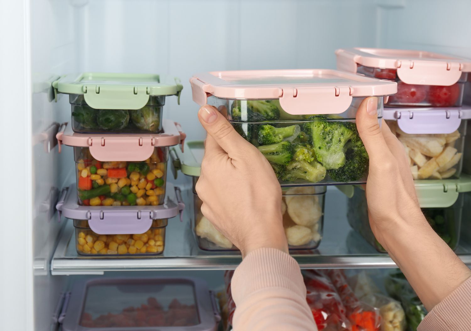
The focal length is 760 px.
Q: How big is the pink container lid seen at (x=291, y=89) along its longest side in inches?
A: Approx. 7.9 inches.
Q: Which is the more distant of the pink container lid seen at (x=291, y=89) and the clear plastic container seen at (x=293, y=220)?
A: The clear plastic container.
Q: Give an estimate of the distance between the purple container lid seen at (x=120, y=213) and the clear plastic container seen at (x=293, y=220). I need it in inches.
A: Approx. 7.8 inches.
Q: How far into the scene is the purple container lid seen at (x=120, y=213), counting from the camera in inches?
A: Approx. 33.5 inches.
